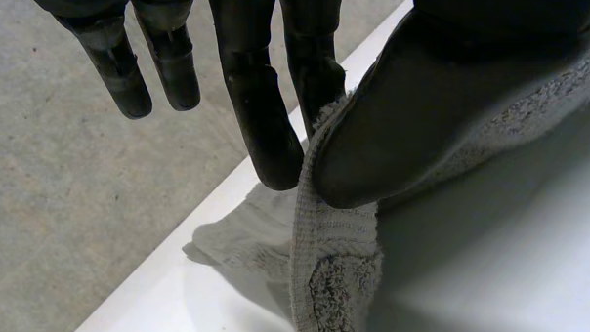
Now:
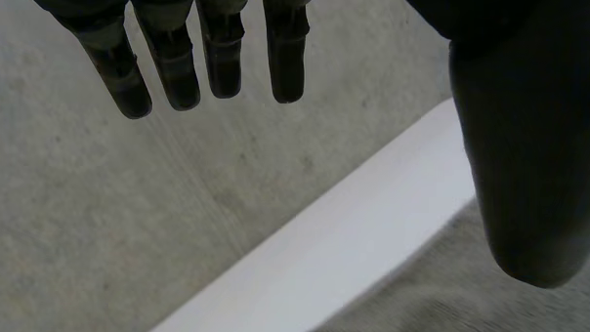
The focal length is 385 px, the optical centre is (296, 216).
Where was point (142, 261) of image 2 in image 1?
[147, 169]
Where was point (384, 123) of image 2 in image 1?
[373, 0]
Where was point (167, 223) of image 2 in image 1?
[164, 128]
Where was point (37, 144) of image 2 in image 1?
[13, 57]
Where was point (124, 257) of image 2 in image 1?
[128, 167]
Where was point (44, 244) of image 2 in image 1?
[47, 161]
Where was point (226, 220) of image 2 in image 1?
[223, 120]
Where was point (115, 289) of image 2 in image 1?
[127, 199]
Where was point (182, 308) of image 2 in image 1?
[195, 210]
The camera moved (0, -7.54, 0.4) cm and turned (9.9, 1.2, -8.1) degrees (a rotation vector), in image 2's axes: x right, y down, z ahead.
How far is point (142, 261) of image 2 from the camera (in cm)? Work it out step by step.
Match in image 1: (147, 169)
Lens distortion: small
With the camera's turn undone = (147, 169) rotated by (-9.9, -1.2, 8.1) degrees = (143, 214)
Parallax in y = 214 - 261 = -47 px
Pixels from centre = 214 - 216 = -2 px
Depth = (focal length * move down - pixels from centre * move ahead) / parallax = (385 * (-7.54) - (-2) * 0.4) / (-47) = (-2902.9 - (-0.8)) / (-47) = -2902.1 / (-47) = 61.7 cm
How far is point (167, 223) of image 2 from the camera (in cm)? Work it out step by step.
Match in image 1: (164, 128)
Lens distortion: small
With the camera's turn undone = (164, 128) rotated by (-9.9, -1.2, 8.1) degrees = (168, 178)
Parallax in y = 178 - 223 = -45 px
Pixels from centre = 178 - 216 = -38 px
Depth = (focal length * move down - pixels from centre * move ahead) / parallax = (385 * (-7.54) - (-38) * 0.4) / (-45) = (-2902.9 - (-15.2)) / (-45) = -2887.7 / (-45) = 64.2 cm
